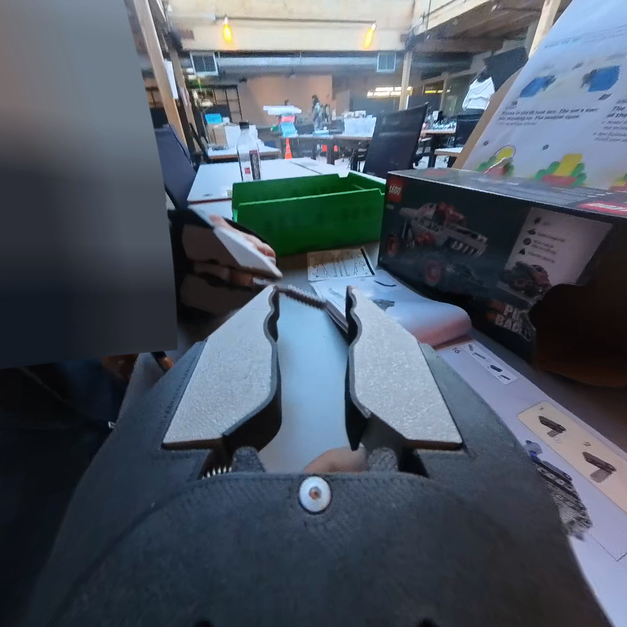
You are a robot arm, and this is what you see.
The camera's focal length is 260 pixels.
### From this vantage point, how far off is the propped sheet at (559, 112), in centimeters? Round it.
33 cm.

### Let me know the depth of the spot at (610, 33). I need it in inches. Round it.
12 in.

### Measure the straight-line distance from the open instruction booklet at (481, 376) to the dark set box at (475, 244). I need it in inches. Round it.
5 in.

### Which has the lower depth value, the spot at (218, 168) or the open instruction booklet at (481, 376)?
The open instruction booklet at (481, 376).

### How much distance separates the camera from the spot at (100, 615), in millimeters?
37 mm.

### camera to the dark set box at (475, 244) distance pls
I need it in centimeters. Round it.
27 cm.

